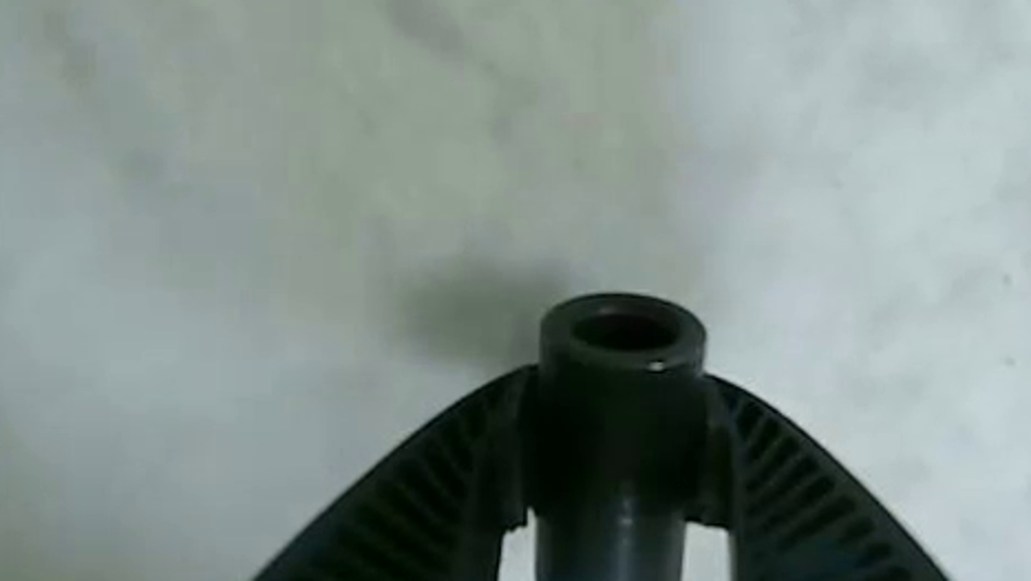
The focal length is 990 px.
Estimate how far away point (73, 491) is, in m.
0.137
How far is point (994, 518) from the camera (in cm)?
15.4
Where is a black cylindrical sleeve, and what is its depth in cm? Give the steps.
Pixel: (619, 478)
Edges: (538, 454), (697, 462)
Apparent span = √((697 − 538)² + (462 − 454)²) = 159 px
Real span ≈ 1.9 cm
Depth = focal length × real span ÷ apparent span = 990 × 1.9 ÷ 159 = 11.8 cm
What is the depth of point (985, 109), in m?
0.136
